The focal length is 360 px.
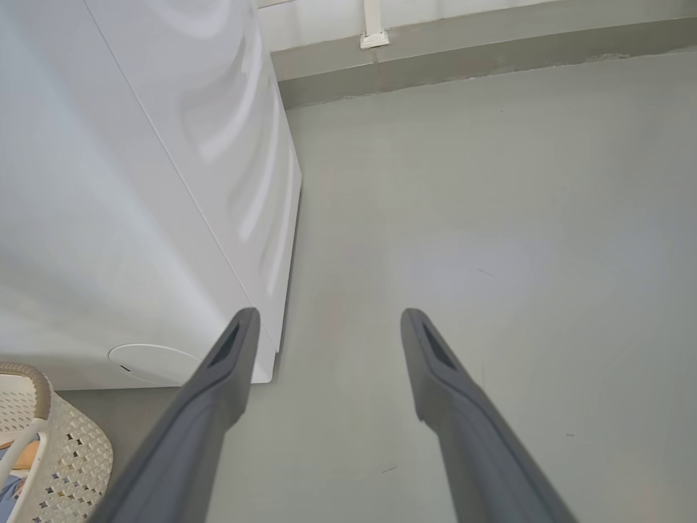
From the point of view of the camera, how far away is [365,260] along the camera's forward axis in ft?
1.632

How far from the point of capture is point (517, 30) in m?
0.746

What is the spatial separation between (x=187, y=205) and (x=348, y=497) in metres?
0.289

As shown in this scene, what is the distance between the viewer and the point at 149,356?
0.332 meters

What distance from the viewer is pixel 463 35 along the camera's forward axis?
30.24 inches

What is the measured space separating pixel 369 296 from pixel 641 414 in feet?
0.931

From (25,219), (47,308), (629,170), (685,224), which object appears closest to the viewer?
(25,219)

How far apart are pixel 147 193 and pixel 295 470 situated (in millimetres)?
291

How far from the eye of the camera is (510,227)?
0.493m

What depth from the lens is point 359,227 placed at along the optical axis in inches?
21.31

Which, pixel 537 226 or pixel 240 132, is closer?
pixel 240 132

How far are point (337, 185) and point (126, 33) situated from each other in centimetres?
44.2

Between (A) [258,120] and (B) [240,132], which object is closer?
(B) [240,132]

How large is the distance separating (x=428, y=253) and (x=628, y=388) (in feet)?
0.804

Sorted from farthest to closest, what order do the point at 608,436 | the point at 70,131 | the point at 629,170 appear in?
the point at 629,170 → the point at 608,436 → the point at 70,131

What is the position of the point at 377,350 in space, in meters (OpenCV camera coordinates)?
(0.033, 0.101, 0.411)

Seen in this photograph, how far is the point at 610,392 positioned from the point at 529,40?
68.1 centimetres

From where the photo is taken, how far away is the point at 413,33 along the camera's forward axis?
816mm

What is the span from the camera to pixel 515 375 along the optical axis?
369 mm

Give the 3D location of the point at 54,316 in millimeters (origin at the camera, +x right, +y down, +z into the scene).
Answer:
(-249, 47, 278)

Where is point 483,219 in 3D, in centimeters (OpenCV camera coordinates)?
(18.6, -5.9, 51.2)

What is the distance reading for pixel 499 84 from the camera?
2.424 ft

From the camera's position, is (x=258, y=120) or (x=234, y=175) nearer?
(x=234, y=175)
